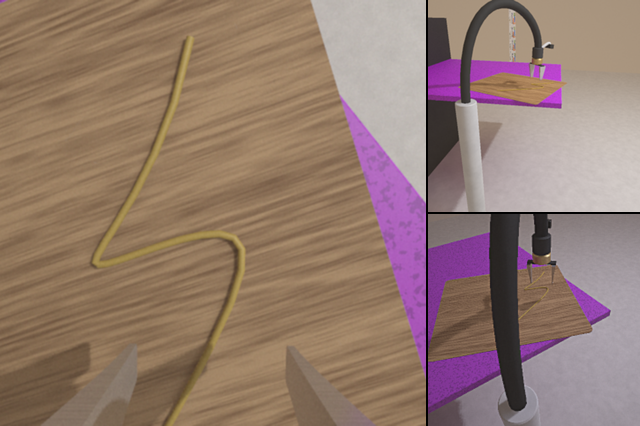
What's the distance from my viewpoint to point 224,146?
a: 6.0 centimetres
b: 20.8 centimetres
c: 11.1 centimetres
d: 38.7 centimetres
b
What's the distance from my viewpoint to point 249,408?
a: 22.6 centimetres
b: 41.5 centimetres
a
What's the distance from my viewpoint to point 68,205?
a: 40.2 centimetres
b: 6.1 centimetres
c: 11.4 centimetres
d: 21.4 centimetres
d
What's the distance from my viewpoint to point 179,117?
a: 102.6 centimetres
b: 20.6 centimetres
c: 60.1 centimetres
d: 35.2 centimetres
b
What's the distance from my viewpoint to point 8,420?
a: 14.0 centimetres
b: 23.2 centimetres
b
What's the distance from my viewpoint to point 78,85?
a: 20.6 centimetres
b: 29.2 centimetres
a
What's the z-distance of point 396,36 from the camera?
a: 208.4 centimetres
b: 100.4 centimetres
b
